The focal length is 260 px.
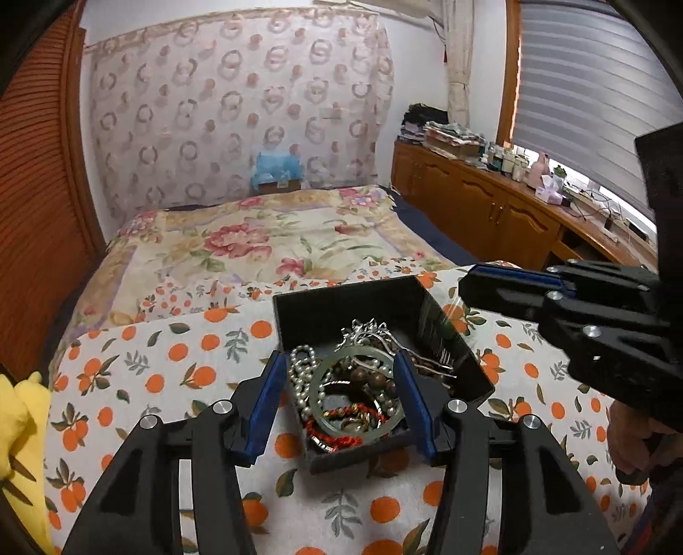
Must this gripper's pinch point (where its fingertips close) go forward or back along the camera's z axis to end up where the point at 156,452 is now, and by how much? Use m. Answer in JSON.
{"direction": "back", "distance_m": 0.081}

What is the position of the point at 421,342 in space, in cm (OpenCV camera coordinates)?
(7.4, 4.8, 23.0)

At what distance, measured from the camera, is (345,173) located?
1937 millimetres

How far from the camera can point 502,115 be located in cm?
129.1

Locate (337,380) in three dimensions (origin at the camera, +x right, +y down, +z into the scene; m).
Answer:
(-0.004, 0.070, 0.198)

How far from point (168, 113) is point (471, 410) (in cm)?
207.4

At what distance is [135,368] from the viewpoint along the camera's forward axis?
7.51 inches

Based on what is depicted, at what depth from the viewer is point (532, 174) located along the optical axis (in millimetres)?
1106

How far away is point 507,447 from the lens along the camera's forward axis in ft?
0.198

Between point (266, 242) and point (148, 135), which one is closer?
point (266, 242)

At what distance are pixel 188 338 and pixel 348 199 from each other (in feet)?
3.863

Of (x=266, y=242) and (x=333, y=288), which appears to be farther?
(x=266, y=242)

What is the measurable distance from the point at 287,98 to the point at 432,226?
1384mm

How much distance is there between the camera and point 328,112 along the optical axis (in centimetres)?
162.3

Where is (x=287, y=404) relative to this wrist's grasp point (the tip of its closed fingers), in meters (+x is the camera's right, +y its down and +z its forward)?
(-0.042, 0.055, 0.060)

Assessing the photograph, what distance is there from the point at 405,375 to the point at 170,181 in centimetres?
206.4

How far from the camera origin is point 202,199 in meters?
1.690

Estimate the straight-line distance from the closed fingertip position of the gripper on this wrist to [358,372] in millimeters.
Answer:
67

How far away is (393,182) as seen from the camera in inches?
84.55

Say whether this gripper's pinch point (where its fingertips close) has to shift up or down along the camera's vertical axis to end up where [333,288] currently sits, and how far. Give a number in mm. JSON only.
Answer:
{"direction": "up", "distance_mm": 37}

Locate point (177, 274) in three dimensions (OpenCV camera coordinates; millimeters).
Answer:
(-542, -54, 746)

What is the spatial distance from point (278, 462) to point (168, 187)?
2.034m

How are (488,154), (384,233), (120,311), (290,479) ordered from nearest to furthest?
(290,479)
(120,311)
(384,233)
(488,154)

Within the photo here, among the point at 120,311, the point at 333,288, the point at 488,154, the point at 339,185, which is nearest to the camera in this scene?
the point at 333,288

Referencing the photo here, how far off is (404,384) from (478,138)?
1863mm

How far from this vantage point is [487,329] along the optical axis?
0.265 meters

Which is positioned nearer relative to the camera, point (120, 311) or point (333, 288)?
point (333, 288)
